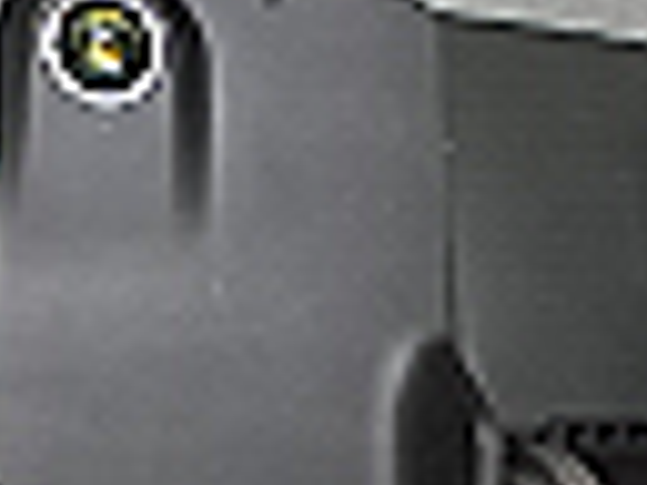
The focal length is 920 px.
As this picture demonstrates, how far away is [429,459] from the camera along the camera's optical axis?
42.7 centimetres

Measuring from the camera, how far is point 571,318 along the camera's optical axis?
517mm

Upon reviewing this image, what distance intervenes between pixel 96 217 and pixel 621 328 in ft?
0.984

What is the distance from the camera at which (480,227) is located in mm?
520

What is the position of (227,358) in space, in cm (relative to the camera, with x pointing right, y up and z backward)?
(-4.5, -5.5, -42.9)

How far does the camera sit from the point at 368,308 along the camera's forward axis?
1.472 ft

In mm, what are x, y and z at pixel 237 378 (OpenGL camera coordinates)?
(-40, -64, -427)

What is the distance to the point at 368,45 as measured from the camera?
487mm

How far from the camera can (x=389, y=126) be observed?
478mm

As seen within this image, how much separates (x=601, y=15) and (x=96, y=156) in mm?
599

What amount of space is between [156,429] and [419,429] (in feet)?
0.404

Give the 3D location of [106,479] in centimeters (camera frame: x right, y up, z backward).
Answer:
(-9.6, -10.6, -40.5)

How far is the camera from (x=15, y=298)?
417mm

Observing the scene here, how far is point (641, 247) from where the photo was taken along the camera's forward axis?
54.9 cm

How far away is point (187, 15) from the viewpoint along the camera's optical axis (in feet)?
1.512

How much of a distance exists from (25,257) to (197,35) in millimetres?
136

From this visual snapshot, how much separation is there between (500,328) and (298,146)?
0.150 meters

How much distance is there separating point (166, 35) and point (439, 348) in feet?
0.659
